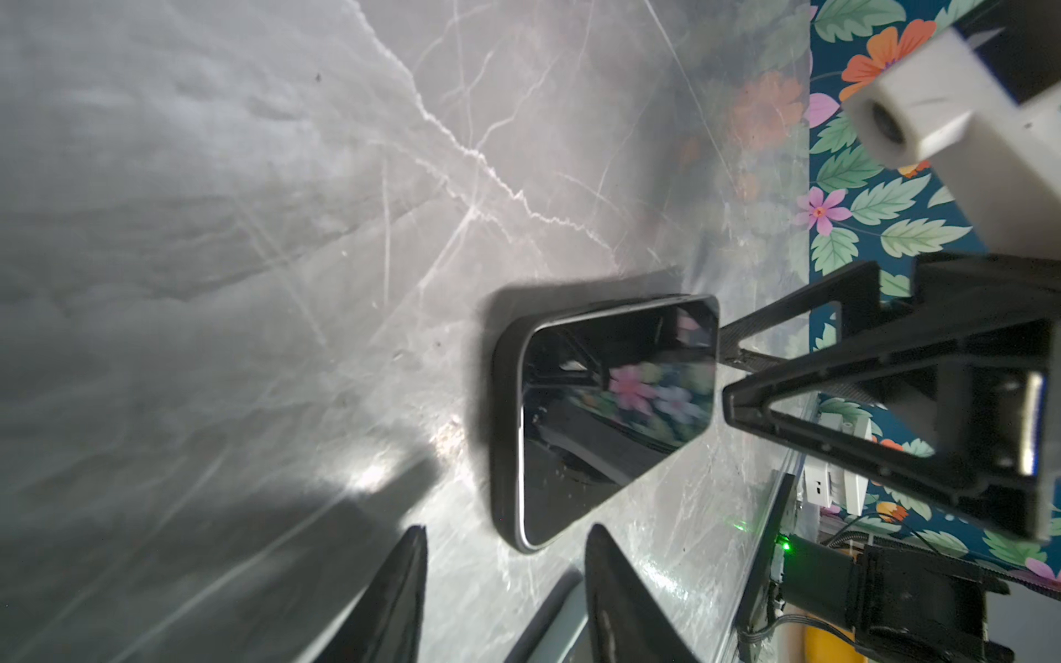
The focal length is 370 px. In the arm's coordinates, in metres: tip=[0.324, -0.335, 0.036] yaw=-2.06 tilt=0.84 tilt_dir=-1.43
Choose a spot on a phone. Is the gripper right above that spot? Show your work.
Phone: pixel (608, 413)
Spot straight below the gripper: (452, 515)
Offset right in the image ≈ 0.059 m
Offset up in the image ≈ 0.023 m
Image right, in the arm's axes = (cos(yaw), sin(yaw)) = (cos(-2.06), sin(-2.06)) = (-0.470, -0.883)
Image up, in the arm's axes = (-sin(yaw), cos(yaw)) = (0.883, -0.470)
Move = offset right × image right + offset up × image up = 0.059 × (-0.470, -0.883) + 0.023 × (0.883, -0.470) = (-0.007, -0.063) m
New position = tip + move = (0.324, -0.335) + (-0.007, -0.063) = (0.317, -0.398) m
Distance to move = √((-0.007)² + (-0.063)²) = 0.063 m
Lined up (within 0.02 m)? 0.063 ≥ 0.02, so no
